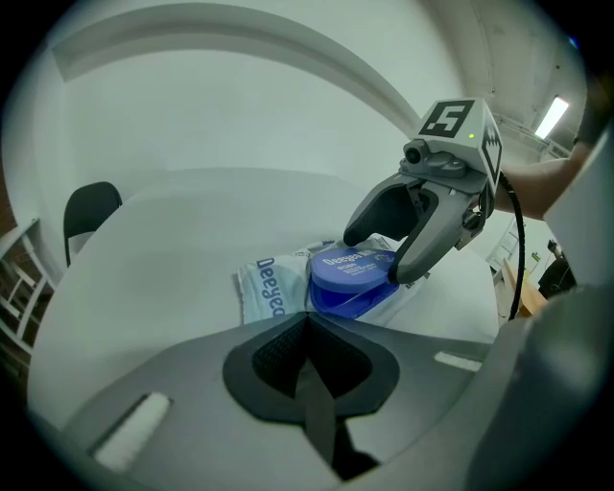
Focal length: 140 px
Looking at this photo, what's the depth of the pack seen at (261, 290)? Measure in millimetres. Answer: about 124mm
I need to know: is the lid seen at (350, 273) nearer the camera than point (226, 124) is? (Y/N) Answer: Y
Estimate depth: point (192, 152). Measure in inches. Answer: about 19.3in
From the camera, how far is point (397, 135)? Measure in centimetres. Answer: about 98.0cm
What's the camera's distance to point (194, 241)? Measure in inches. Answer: about 6.7in
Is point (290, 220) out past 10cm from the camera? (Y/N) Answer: Y
